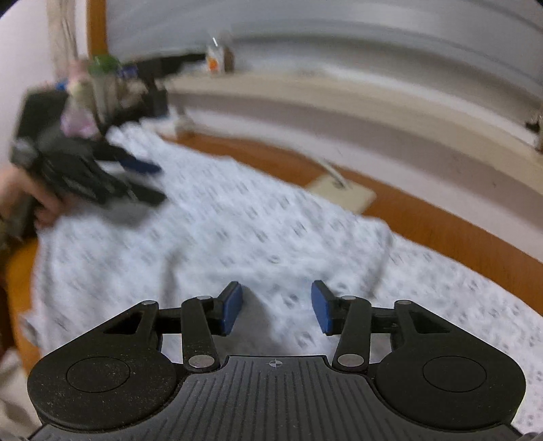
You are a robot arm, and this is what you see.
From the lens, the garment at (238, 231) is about 21.8 cm away.
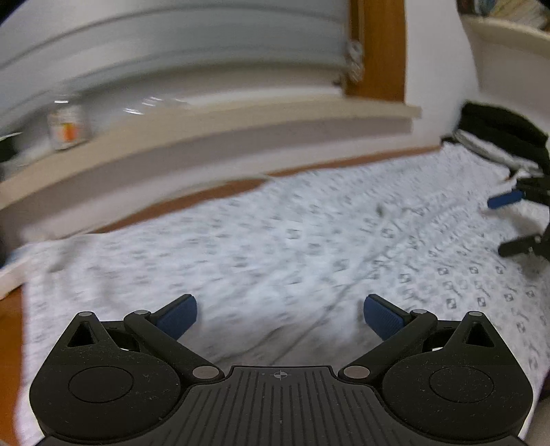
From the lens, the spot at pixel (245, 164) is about 36.5 cm away.
